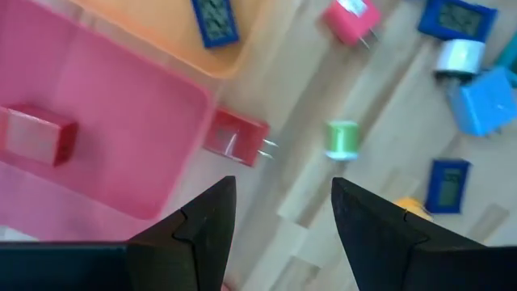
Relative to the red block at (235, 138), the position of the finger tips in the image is lower.
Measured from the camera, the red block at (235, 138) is 26 cm away.
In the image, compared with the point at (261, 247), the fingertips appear higher.
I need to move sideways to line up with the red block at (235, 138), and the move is 3 cm to the left.
